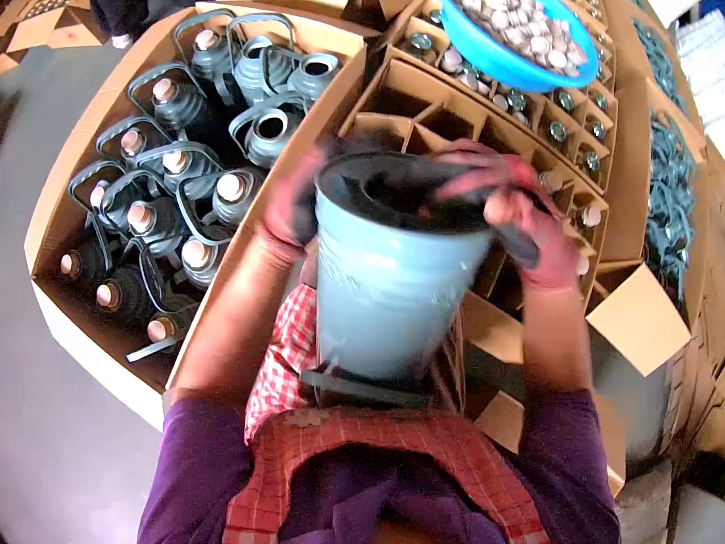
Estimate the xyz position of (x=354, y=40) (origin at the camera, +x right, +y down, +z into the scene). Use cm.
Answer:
(-0.4, -42.2, 47.2)

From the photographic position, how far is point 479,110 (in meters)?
0.56

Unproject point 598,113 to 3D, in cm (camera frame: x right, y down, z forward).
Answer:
(60.8, -40.2, 57.3)

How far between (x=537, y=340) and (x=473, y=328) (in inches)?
14.15

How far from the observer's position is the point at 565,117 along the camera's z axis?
57.2cm

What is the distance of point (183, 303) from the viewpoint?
50.8 centimetres

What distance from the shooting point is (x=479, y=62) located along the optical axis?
0.51 meters

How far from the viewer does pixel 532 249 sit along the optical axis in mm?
195

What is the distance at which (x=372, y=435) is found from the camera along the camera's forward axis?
0.752 ft

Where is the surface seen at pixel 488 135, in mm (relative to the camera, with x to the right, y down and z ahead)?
(267, -285, 593)

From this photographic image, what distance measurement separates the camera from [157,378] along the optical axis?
40.6 centimetres

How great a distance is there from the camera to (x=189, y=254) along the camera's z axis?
46.2 cm

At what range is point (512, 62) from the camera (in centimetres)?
47.0
